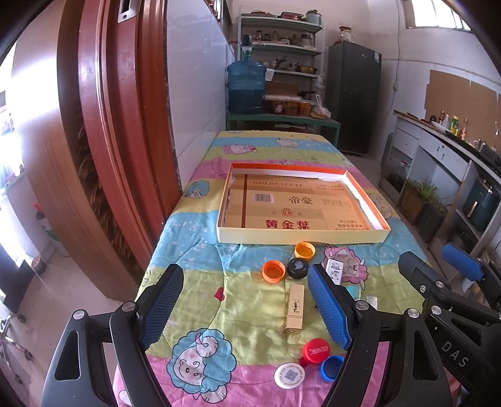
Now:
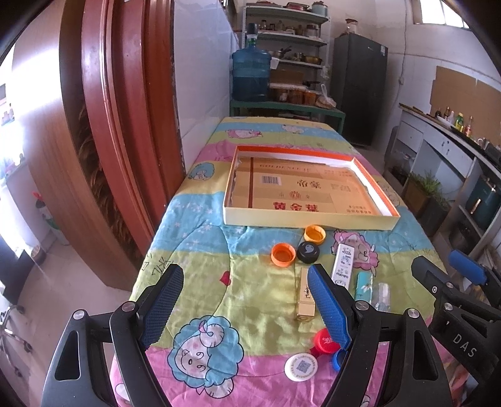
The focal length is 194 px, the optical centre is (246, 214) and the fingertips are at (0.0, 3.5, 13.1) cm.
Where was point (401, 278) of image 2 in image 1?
[391, 291]
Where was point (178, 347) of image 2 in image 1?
[176, 357]
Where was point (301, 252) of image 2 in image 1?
[291, 268]
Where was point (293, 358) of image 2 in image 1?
[281, 367]
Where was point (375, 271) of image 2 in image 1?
[364, 285]
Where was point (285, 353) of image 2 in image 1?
[275, 363]
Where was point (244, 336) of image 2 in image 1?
[236, 347]
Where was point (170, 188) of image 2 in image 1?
[167, 207]
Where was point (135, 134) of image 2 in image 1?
[131, 154]
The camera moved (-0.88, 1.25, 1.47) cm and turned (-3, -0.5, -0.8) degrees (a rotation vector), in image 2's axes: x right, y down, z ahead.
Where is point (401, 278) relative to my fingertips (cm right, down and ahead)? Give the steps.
Match in image 1: (391, 291)
Lens distortion: too large to triangulate
Depth by eye ≈ 20.3 cm
Right of the camera ≈ 22.5 cm
Down from the camera ≈ 9.3 cm
From the fingertips = (right, down, depth) − fingertips = (22.5, 9.3, 20.3) − (0.0, 3.5, 13.1) = (22.5, 5.8, 7.2) cm
Between the fingers? no
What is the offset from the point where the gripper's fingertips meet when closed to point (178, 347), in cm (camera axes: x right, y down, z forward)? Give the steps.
Match in image 1: (176, 357)
Lens distortion: too large to triangulate
Depth by eye ≈ 15.0 cm
Right of the camera ≈ -6.8 cm
Down from the camera ≈ 13.2 cm
From the fingertips = (right, down, depth) − fingertips = (-6.8, 13.2, 15.0) − (0.0, 3.5, 13.1) = (-6.8, 9.7, 1.9) cm
Between the fingers? no
